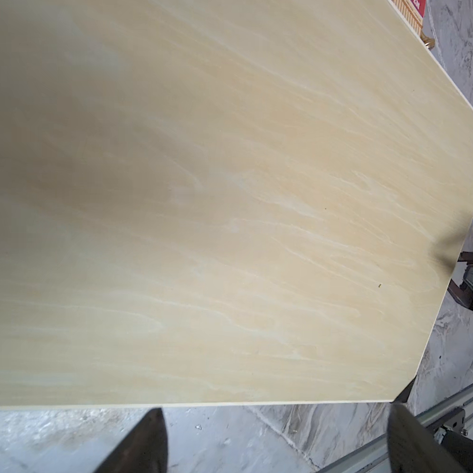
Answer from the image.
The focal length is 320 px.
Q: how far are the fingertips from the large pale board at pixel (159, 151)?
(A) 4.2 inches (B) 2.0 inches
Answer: (A) 4.2 inches
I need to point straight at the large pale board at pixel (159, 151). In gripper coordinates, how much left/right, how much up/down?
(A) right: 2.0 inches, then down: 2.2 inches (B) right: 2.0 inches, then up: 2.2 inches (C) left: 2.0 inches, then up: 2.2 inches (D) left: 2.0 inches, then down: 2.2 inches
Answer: (C) left: 2.0 inches, then up: 2.2 inches
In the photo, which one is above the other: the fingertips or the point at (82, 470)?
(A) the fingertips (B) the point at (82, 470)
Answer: (A) the fingertips
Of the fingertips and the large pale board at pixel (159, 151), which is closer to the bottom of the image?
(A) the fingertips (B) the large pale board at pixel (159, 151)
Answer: (A) the fingertips
